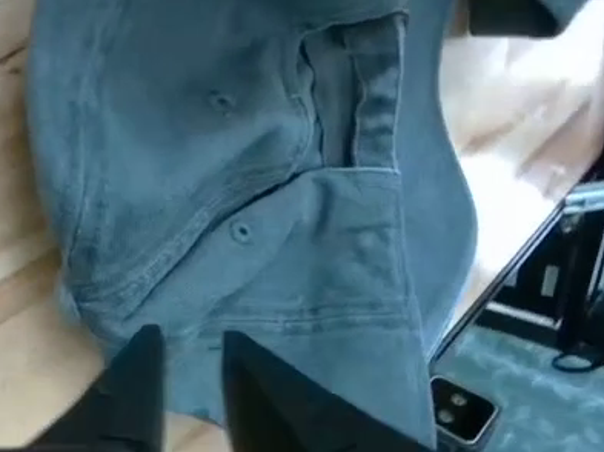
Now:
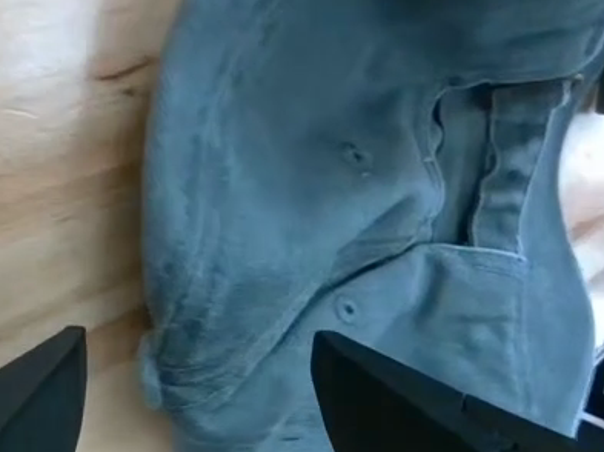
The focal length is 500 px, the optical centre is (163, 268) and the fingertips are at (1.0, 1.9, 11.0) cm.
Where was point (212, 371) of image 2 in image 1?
[114, 286]
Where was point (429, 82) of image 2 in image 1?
[286, 29]
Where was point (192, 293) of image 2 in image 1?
[83, 225]
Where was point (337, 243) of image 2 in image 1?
[212, 174]
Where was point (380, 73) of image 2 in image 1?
[241, 26]
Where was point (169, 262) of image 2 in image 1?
[61, 202]
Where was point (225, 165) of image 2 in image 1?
[102, 120]
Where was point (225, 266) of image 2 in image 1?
[106, 201]
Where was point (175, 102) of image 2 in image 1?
[46, 75]
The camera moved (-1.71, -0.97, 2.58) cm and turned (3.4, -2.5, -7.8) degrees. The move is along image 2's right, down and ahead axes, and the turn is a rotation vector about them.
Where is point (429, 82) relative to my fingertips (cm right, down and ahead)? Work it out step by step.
In image 1: (286, 29)
Lens distortion: small
Corrected for the turn = (286, 29) rotated by (-3.4, 2.5, 7.8) degrees = (335, 82)
Disparity in x = 335 - 429 = -94 px
Pixels from centre = 335 - 163 = 172 px
Depth = (focal length * move right - pixels from centre * move ahead) / disparity = (500 * (-1.71) - 172 * 2.58) / (-94) = (-855 - 443.76) / (-94) = -1298.76 / (-94) = 13.8 cm
Right of the camera = (x - centre x) * depth / focal length = (429 - 163) * 13.8 / 500 = 7.3 cm
Down from the camera = (y - centre y) * depth / focal length = (82 - 268) * 13.8 / 500 = -5.1 cm
Offset = (right, down, depth) - fingertips = (7.3, -5.1, 13.8) - (1.0, 1.9, 11.0) = (6.3, -7.0, 2.8) cm
Between the fingers? no
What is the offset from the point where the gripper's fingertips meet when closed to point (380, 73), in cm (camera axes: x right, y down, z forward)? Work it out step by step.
In image 1: (241, 26)
Lens distortion: small
Corrected for the turn = (241, 26) rotated by (-3.4, 2.5, 7.8) degrees = (291, 73)
Disparity in x = 291 - 380 = -89 px
Pixels from centre = 291 - 163 = 128 px
Depth = (focal length * move right - pixels from centre * move ahead) / disparity = (500 * (-1.71) - 128 * 2.58) / (-89) = (-855 - 330.24) / (-89) = -1185.24 / (-89) = 13.3 cm
Right of the camera = (x - centre x) * depth / focal length = (380 - 163) * 13.3 / 500 = 5.8 cm
Down from the camera = (y - centre y) * depth / focal length = (73 - 268) * 13.3 / 500 = -5.2 cm
Offset = (right, down, depth) - fingertips = (5.8, -5.2, 13.3) - (1.0, 1.9, 11.0) = (4.8, -7.1, 2.3) cm
Between the fingers? no
